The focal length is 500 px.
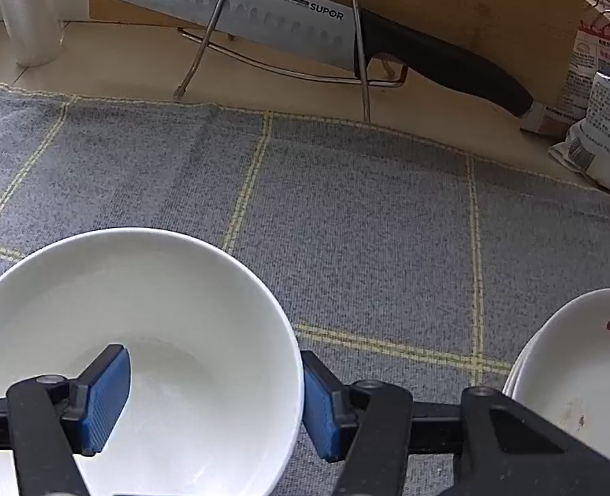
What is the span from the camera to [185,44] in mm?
414

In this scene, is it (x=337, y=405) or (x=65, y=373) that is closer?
(x=337, y=405)

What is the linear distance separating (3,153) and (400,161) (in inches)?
11.05

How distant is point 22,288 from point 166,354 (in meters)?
0.051

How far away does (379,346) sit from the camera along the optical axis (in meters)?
0.261

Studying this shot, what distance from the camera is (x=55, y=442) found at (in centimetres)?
6.6

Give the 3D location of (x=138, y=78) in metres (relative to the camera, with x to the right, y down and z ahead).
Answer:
(-0.130, -0.137, 0.378)

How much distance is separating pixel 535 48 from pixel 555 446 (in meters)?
0.313

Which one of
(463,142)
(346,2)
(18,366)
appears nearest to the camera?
(18,366)

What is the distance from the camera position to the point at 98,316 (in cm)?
15.3

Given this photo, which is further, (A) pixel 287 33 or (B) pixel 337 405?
(A) pixel 287 33

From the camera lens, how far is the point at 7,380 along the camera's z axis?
0.425 feet

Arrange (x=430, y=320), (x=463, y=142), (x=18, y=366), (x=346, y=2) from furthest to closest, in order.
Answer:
1. (x=463, y=142)
2. (x=346, y=2)
3. (x=430, y=320)
4. (x=18, y=366)

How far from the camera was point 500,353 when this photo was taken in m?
0.265

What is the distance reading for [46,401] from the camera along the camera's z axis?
7.9 cm

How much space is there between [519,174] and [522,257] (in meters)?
0.077

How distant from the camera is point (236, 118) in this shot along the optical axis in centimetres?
35.2

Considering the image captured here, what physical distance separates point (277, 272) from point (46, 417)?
0.688 ft

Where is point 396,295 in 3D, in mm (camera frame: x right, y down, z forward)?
(51, 26, 281)

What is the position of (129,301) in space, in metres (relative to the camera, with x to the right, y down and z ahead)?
(-0.055, 0.017, 0.155)

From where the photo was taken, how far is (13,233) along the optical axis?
0.902ft

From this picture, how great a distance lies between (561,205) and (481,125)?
0.092 m
